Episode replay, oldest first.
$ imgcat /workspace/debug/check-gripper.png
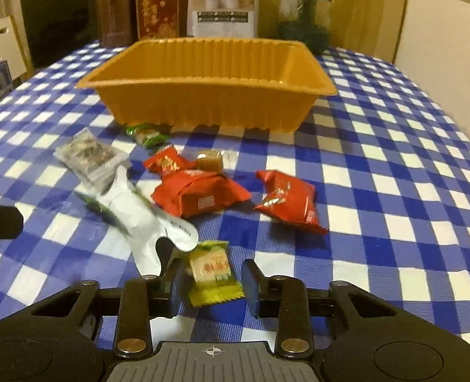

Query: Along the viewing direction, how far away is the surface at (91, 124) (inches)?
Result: ~12.1 in.
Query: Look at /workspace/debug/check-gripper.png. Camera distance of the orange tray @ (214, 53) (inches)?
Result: ~15.8 in.
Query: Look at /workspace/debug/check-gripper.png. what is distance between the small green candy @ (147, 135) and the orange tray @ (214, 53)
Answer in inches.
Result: ~8.5 in.
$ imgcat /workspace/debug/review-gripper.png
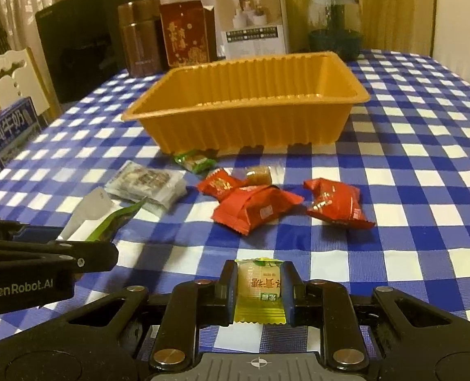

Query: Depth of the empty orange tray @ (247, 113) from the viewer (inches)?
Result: ~12.4 in.
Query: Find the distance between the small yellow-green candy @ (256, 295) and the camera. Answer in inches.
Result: ~5.1 in.
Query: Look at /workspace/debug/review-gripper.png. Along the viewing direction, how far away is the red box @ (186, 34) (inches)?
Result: ~25.1 in.
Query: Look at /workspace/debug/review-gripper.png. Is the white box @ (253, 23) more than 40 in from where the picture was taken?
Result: Nope.
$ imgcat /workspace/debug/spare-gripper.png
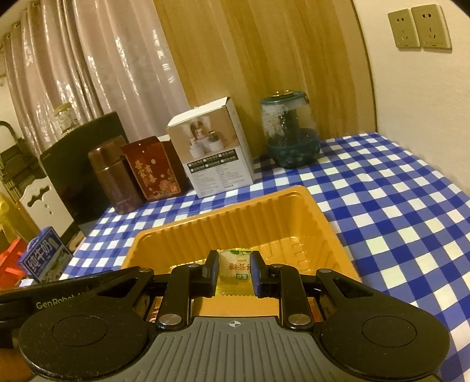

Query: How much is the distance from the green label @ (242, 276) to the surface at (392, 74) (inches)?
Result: ~22.1 in.
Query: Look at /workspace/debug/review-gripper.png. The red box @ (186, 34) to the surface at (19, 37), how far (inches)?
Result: ~74.2 in.
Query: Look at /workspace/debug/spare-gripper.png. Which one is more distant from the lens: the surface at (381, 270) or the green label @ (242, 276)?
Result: The surface at (381, 270).
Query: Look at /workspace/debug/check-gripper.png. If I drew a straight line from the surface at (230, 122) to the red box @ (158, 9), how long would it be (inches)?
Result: ~17.8 in.
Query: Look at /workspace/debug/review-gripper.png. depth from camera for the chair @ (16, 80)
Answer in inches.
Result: ~46.2 in.
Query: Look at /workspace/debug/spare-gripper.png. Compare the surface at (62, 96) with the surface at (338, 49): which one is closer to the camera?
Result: The surface at (338, 49).
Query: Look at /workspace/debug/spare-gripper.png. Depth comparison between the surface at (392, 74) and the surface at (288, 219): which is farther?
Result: The surface at (392, 74).
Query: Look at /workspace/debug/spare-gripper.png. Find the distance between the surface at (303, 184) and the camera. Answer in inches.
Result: ~16.6 in.
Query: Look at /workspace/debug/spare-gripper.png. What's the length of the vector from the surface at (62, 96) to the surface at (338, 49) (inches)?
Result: ~73.0 in.
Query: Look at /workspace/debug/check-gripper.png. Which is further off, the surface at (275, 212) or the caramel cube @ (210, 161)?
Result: The caramel cube @ (210, 161).
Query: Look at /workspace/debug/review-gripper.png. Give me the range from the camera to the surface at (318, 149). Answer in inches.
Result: ~13.1 in.
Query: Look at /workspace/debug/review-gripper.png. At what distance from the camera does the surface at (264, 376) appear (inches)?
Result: ~2.0 in.
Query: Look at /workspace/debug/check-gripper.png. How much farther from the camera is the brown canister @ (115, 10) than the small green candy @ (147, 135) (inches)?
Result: ~9.8 in.
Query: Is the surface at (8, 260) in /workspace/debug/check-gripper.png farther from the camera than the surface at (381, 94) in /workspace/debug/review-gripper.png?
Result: Nope.
